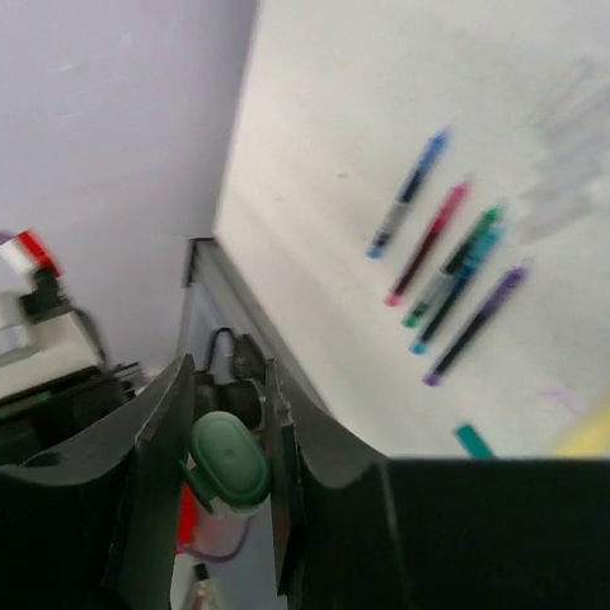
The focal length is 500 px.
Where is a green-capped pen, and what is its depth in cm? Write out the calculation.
Position in the image: (436, 286)
Edge pixels: (407, 327), (501, 202)
Span in pixels = √((501 - 407)² + (327 - 202)²) = 156 px
Real span ≈ 11.7 cm
Distance = focal length × real span / span in pixels = 500 × 11.7 / 156 = 37.5 cm
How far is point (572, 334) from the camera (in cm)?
28.2
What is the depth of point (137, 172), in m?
0.715
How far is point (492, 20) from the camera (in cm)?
31.2
